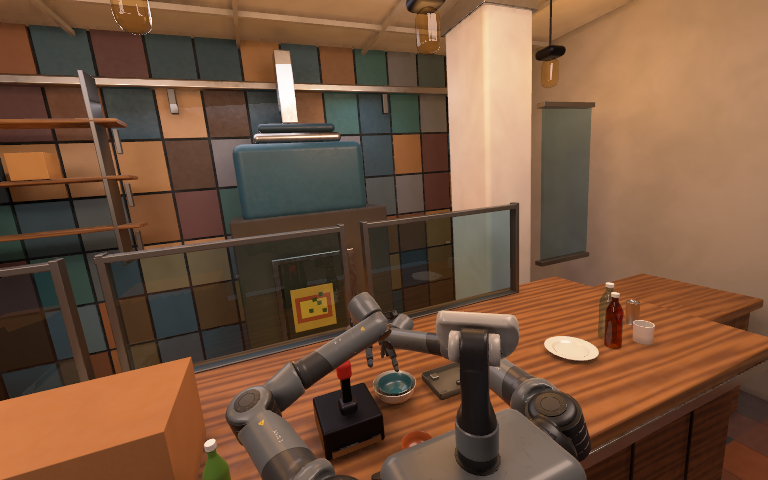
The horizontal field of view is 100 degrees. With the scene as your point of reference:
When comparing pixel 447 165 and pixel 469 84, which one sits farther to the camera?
pixel 447 165

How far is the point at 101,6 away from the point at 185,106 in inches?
31.00

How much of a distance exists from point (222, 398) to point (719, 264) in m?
3.503

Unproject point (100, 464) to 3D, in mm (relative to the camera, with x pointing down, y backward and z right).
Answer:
(508, -736, -642)

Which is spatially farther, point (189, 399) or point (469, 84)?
point (469, 84)

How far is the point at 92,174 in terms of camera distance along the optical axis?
2718mm

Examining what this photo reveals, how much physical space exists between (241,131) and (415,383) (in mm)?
2828

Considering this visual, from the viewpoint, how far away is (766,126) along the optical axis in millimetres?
2191

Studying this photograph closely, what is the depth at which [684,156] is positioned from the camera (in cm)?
262.5

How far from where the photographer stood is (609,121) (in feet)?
10.246

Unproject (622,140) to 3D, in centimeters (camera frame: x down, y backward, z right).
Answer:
(-93.0, -303.9, 222.9)

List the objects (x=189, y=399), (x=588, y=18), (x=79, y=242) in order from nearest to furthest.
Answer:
(x=189, y=399), (x=79, y=242), (x=588, y=18)

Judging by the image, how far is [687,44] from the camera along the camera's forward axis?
2511mm

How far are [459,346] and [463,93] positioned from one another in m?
2.602

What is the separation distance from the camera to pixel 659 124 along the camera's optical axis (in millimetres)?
2752

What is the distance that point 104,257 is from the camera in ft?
4.489

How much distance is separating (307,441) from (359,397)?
218mm

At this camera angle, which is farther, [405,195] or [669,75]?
[405,195]

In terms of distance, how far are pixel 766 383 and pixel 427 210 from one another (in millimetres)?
3109

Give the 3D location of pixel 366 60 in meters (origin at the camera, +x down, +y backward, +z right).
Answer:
(-1.890, -3.423, -0.184)

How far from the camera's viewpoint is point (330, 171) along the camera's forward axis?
296.7 cm

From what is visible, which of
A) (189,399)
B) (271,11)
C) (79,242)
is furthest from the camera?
(79,242)

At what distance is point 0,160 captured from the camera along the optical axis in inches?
99.42
